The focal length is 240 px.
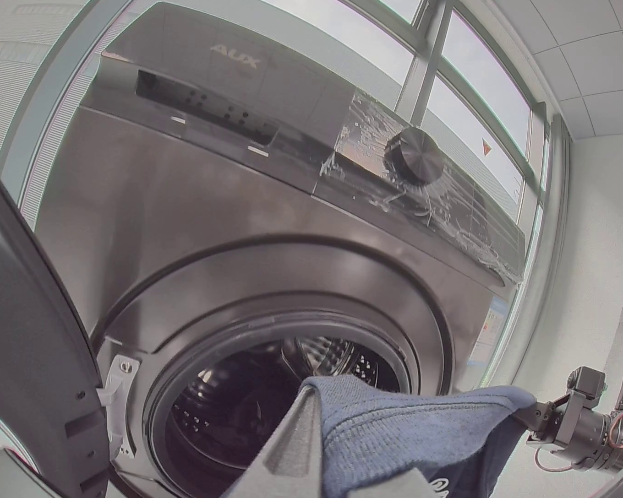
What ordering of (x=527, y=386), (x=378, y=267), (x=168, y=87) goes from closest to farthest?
(x=168, y=87) < (x=378, y=267) < (x=527, y=386)

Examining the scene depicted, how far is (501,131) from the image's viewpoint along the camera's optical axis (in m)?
1.309

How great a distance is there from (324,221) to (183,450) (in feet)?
1.099

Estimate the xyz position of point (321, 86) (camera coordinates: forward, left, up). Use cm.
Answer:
(18.4, -0.7, 14.2)

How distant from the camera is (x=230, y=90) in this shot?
15.5 centimetres

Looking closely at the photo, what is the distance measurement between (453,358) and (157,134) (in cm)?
40.9

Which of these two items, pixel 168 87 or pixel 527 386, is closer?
pixel 168 87

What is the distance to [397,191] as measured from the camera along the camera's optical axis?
209mm

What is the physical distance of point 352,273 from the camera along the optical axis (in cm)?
21.8

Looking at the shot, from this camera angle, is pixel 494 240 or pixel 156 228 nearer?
pixel 156 228

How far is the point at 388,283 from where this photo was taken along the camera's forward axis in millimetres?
231

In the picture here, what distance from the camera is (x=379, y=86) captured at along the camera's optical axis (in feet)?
3.507

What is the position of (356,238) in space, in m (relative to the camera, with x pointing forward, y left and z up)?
(0.209, -0.040, 0.009)

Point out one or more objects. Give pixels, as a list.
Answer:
- shirt [401, 435]
- drum [255, 403]

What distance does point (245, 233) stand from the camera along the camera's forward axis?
0.596ft

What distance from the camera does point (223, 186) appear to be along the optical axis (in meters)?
0.171

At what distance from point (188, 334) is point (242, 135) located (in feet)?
0.539

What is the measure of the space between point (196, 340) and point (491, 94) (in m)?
2.154
